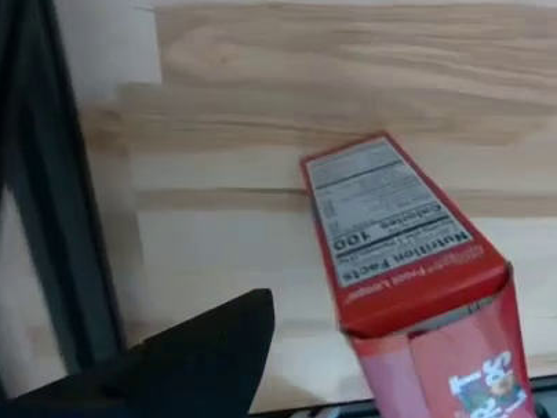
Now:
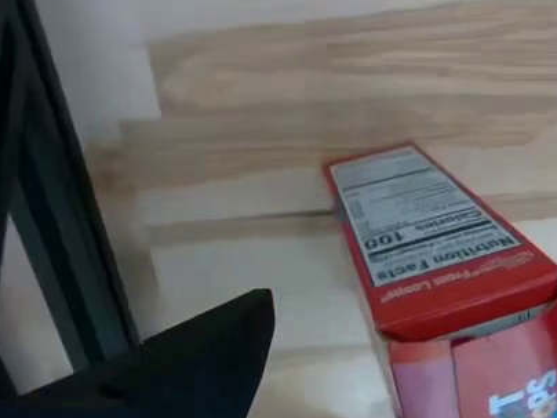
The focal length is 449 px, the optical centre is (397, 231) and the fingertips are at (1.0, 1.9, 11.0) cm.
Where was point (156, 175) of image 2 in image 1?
[150, 140]
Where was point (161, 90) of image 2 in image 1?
[165, 56]
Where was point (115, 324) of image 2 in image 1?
[96, 283]
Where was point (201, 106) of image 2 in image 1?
[202, 79]
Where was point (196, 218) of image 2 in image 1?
[185, 185]
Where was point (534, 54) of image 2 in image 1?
[524, 61]
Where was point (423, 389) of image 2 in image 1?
[388, 378]
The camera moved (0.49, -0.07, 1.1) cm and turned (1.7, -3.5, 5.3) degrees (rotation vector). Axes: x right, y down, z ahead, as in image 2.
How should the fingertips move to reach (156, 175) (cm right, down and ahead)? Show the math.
Same point in image 1: (150, 140)
Lens distortion: small
Without the rotation = (150, 140) rotated by (-1.7, 3.5, -5.3) degrees = (179, 177)
Shift in x = 179 − 156 = 23 px
Pixels from centre = 179 − 397 = -218 px
Depth = (focal length × move right − pixels from centre × move ahead) ÷ shift = (449 × 0.49 − (-218) × 1.1) ÷ 23 = (220.01 − (-239.8)) ÷ 23 = 459.81 ÷ 23 = 20.0 cm
Right of the camera = (x − centre x) × depth ÷ focal length = (156 − 397) × 20.0 ÷ 449 = -10.7 cm
Down from the camera = (y − centre y) × depth ÷ focal length = (175 − 231) × 20.0 ÷ 449 = -2.5 cm
From the fingertips = (right, down, depth) − fingertips = (-10.7, -2.5, 20.0) − (1.0, 1.9, 11.0) = (-11.7, -4.4, 9.0) cm
If I closed now, would that point be between the fingertips? no
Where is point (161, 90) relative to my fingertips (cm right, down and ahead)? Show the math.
Same point in image 1: (165, 56)
Lens distortion: small
Without the rotation = (165, 56) rotated by (-1.7, 3.5, -5.3) degrees = (187, 96)
Shift in x = 187 − 161 = 26 px
Pixels from centre = 187 − 397 = -210 px
Depth = (focal length × move right − pixels from centre × move ahead) ÷ shift = (449 × 0.49 − (-210) × 1.1) ÷ 26 = (220.01 − (-231)) ÷ 26 = 451.01 ÷ 26 = 17.3 cm
Right of the camera = (x − centre x) × depth ÷ focal length = (161 − 397) × 17.3 ÷ 449 = -9.1 cm
Down from the camera = (y − centre y) × depth ÷ focal length = (90 − 231) × 17.3 ÷ 449 = -5.4 cm
From the fingertips = (right, down, depth) − fingertips = (-9.1, -5.4, 17.3) − (1.0, 1.9, 11.0) = (-10.1, -7.3, 6.3) cm
If I closed now, would that point be between the fingertips? no
